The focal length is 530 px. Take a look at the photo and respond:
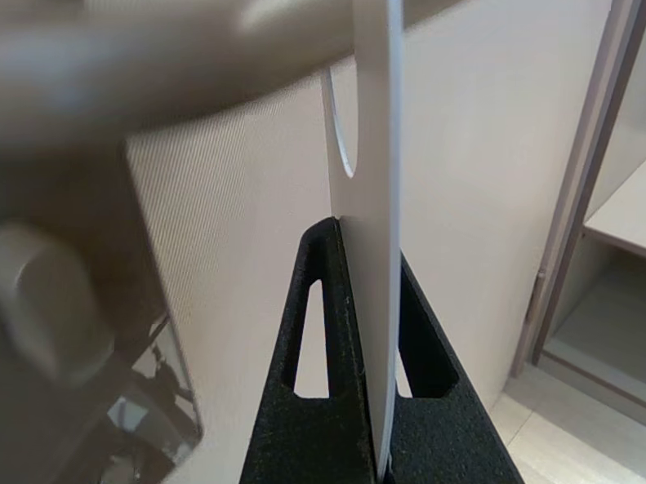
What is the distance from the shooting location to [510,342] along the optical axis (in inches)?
42.33

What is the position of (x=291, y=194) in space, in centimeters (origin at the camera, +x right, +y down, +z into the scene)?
(-2.0, -2.9, 33.3)

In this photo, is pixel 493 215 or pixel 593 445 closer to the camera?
pixel 493 215

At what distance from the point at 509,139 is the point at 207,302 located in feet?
1.489

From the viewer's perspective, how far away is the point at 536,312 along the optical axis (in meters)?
1.071

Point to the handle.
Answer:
[101,49]

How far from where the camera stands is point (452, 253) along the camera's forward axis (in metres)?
0.617

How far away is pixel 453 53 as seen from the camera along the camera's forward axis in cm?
44.8

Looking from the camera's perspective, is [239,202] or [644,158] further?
[644,158]

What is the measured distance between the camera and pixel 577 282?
3.863 ft

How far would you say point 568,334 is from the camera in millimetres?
1256

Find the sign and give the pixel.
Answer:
[375, 204]

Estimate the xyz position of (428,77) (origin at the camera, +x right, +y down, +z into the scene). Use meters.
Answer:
(0.083, -0.130, 0.426)

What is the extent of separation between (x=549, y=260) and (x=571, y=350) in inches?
13.45

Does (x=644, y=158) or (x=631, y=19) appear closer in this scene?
(x=631, y=19)

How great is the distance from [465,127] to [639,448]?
910 millimetres

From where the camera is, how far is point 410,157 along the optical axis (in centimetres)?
45.1

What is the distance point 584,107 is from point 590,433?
0.679m

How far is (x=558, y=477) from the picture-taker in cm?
103.5
